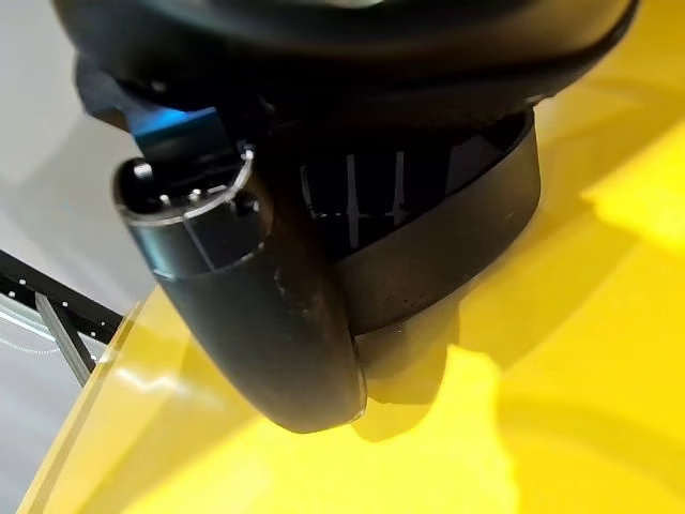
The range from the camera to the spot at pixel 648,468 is 6.7 centimetres.
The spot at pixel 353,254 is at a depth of 8.2 centimetres.
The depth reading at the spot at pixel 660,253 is 9.4 centimetres.
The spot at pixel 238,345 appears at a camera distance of 6.5 centimetres.
